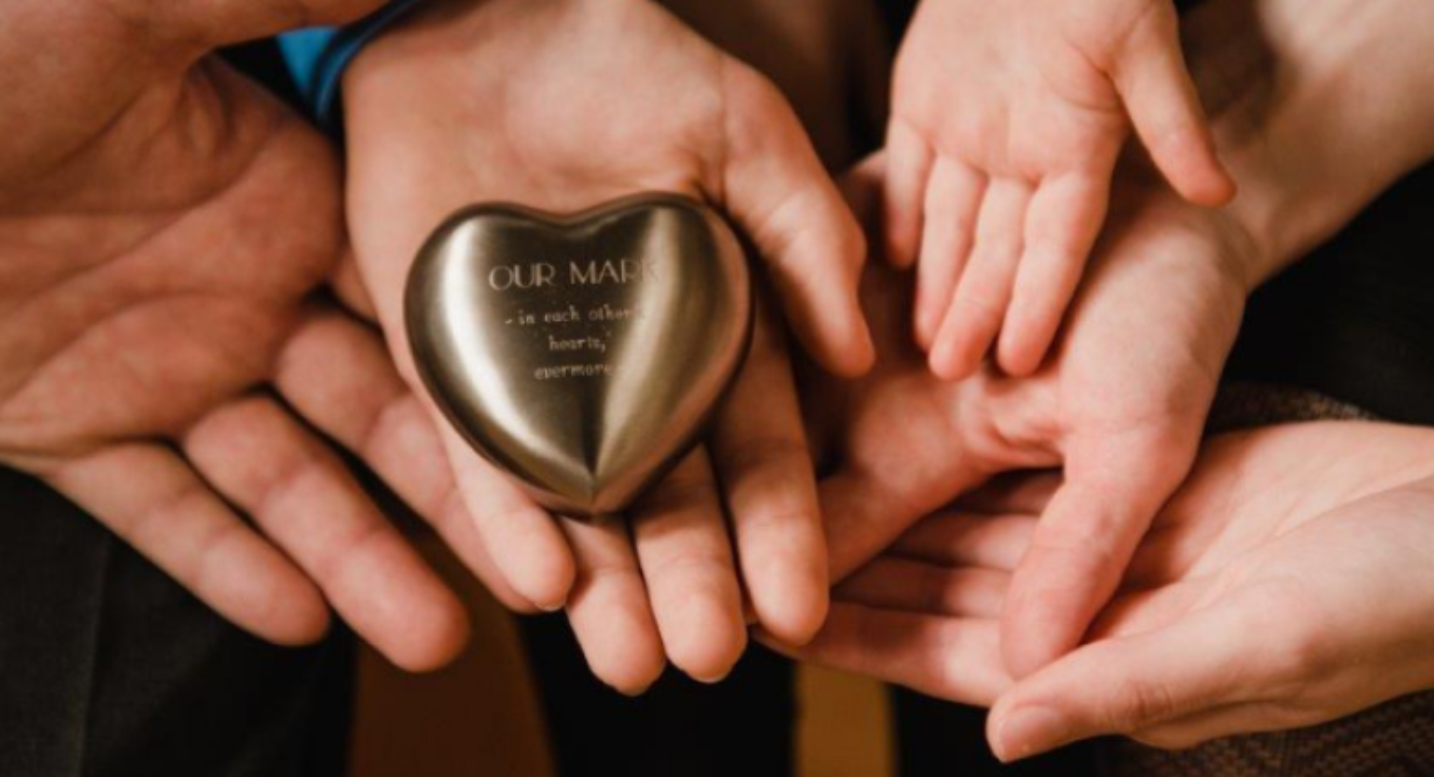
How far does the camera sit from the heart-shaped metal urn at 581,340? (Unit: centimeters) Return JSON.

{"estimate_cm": 40.4}

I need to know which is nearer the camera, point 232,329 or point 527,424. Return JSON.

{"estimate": "point 527,424"}

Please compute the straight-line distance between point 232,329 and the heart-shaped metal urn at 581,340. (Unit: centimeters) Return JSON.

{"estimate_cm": 11.2}

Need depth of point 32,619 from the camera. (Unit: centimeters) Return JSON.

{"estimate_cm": 43.9}

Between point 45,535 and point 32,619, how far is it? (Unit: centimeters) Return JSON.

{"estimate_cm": 2.4}

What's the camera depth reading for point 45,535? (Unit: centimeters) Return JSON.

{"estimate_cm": 45.5}

